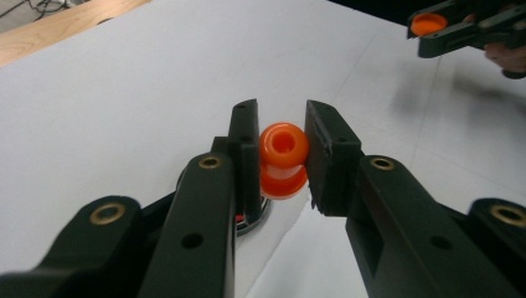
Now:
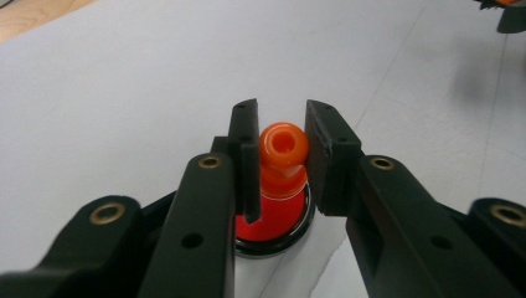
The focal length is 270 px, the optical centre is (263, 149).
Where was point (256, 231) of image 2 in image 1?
hidden
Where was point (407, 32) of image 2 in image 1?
[359, 56]
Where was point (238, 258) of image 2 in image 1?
hidden
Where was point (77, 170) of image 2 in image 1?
[75, 172]
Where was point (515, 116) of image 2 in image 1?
[440, 125]
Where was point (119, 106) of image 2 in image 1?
[111, 118]
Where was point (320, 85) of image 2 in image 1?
[283, 100]
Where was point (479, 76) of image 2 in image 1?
[415, 93]
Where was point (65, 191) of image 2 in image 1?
[65, 189]
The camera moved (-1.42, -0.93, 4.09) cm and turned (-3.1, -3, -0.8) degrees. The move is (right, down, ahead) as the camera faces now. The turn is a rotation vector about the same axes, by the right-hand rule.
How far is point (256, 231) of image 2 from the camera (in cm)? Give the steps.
Same point in image 1: hidden, so can't triangulate
Depth: about 14.4 cm
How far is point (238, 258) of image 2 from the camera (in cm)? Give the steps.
Same point in image 1: hidden, so can't triangulate
Depth: about 14.7 cm
